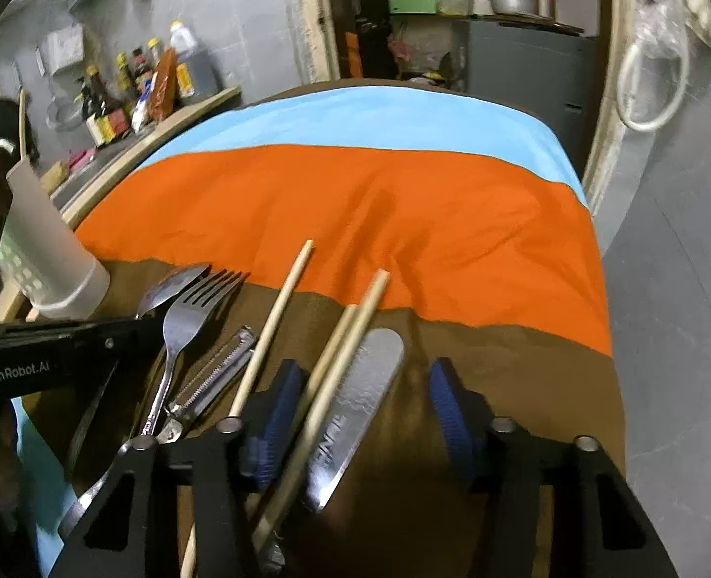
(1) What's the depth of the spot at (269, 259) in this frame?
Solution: 16.9 cm
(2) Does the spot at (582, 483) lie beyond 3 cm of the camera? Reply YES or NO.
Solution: YES
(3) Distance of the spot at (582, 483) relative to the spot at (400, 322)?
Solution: 10.0 cm
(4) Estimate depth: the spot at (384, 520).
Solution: 8.2 cm
